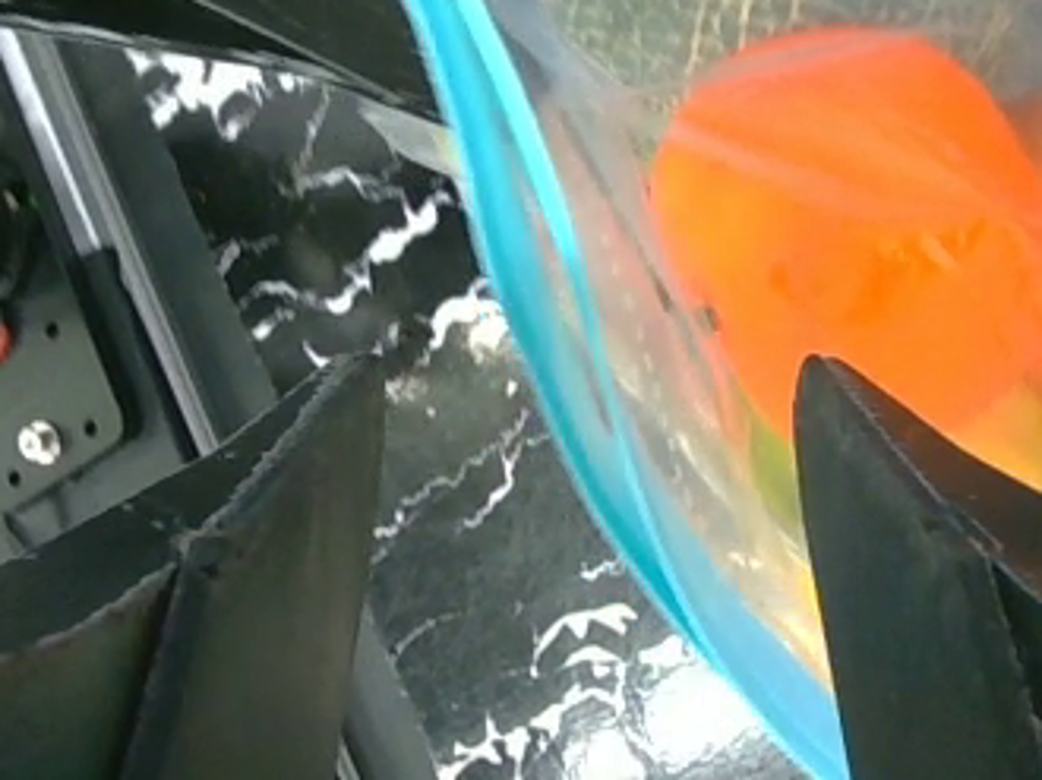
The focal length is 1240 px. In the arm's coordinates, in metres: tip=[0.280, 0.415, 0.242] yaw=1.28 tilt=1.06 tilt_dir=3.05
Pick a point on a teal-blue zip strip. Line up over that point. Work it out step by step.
Teal-blue zip strip: pixel (528, 247)
Going straight down, the gripper lands at: (585, 386)
Offset right in the picture: about -0.002 m
Offset up in the picture: about 0.015 m
Picture right, in the arm's axes = (cos(yaw), sin(yaw)) = (cos(1.28), sin(1.28)) = (0.287, 0.958)
Picture up, in the arm's axes = (-sin(yaw), cos(yaw)) = (-0.958, 0.287)
Move = offset right * picture right + offset up * picture up = -0.002 * (0.287, 0.958) + 0.015 * (-0.958, 0.287) = (-0.015, 0.002) m
New position = tip + move = (0.280, 0.415) + (-0.015, 0.002) = (0.265, 0.417) m
Distance to move = sqrt((-0.015)^2 + 0.002^2) = 0.015 m
Already lined up (within 0.02 m)? 0.015 < 0.02, so yes
